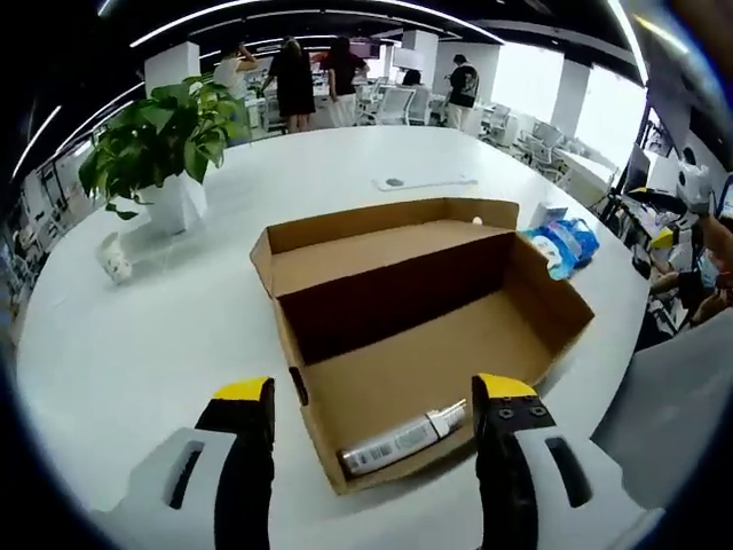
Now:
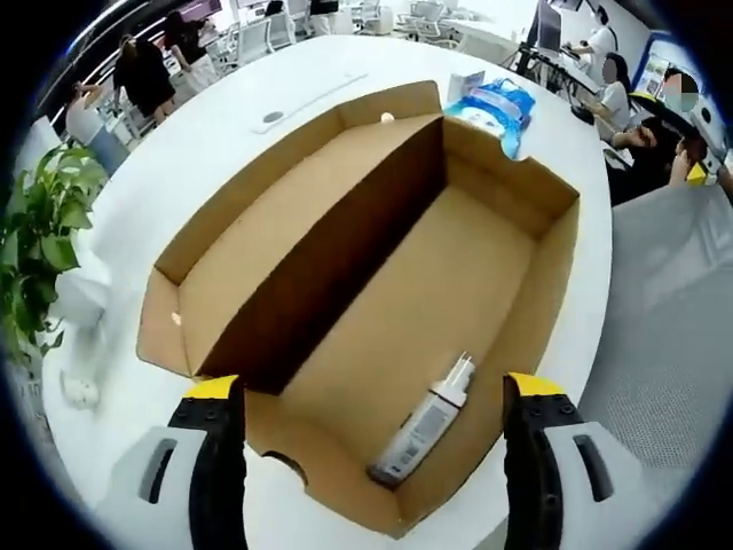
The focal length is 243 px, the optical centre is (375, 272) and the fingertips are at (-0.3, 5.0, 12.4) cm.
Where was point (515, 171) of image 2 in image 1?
[549, 286]
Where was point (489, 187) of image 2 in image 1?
[529, 297]
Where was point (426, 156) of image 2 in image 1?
[493, 260]
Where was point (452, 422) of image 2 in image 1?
[429, 446]
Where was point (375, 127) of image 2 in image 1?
[466, 224]
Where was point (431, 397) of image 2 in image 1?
[423, 419]
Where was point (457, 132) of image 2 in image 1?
[520, 248]
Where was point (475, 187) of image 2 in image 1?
[519, 295]
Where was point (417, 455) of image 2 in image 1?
[388, 456]
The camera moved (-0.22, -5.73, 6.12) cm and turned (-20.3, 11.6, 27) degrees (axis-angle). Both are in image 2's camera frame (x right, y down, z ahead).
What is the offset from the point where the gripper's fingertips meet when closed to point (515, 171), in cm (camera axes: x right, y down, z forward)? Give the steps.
In image 1: (549, 286)
Lens distortion: too large to triangulate
Depth ~ 18.4 cm
Right of the camera ~ 13.1 cm
Down from the camera ~ -9.4 cm
Offset = (right, down, depth) - fingertips = (13.1, -9.4, 18.4) - (-0.3, 5.0, 12.4) = (13.4, -14.4, 6.0) cm
Between the fingers? no
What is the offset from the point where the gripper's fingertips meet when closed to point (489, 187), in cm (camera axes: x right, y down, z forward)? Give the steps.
In image 1: (529, 297)
Lens distortion: too large to triangulate
Depth ~ 22.3 cm
Right of the camera ~ 12.0 cm
Down from the camera ~ -8.9 cm
Offset = (right, down, depth) - fingertips = (12.0, -8.9, 22.3) - (-0.3, 5.0, 12.4) = (12.3, -13.9, 9.9) cm
Between the fingers? no
